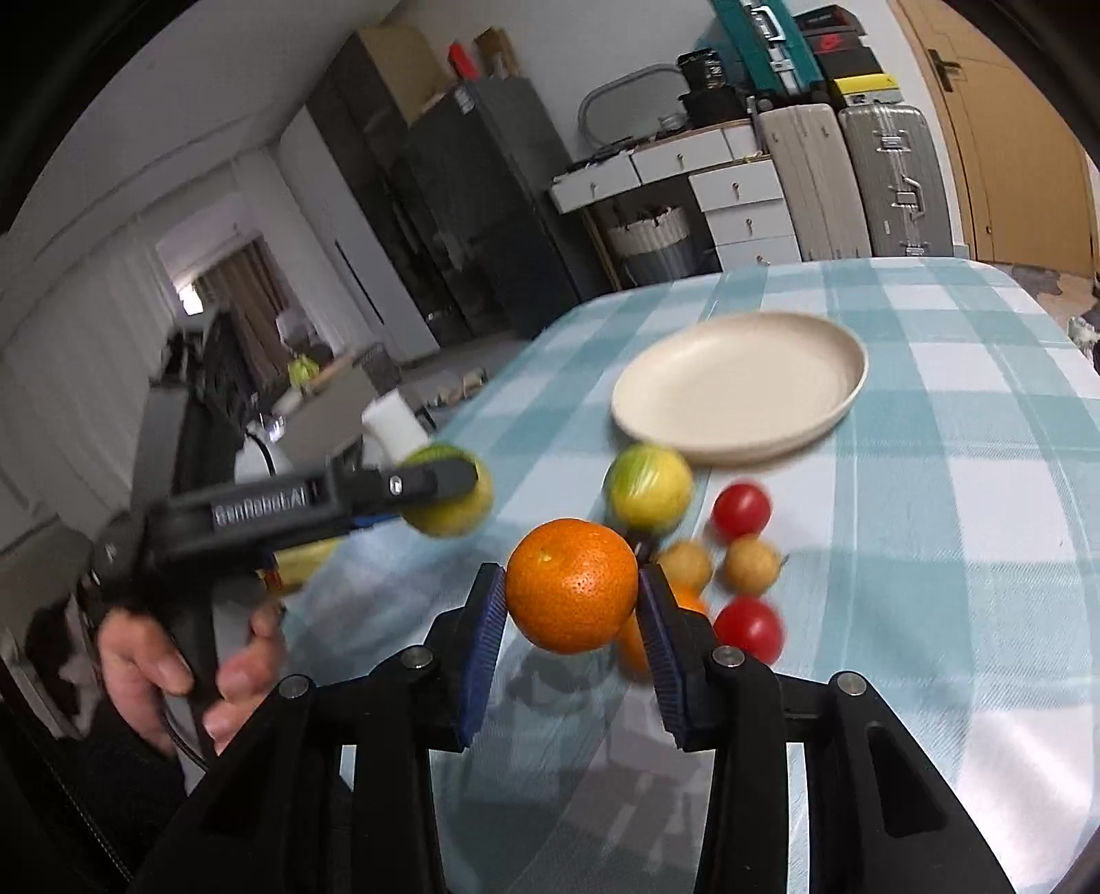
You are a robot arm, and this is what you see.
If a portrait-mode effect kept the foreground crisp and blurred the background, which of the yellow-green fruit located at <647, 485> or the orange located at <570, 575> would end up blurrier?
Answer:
The yellow-green fruit.
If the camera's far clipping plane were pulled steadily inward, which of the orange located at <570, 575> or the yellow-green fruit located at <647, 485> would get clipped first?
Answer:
The yellow-green fruit.
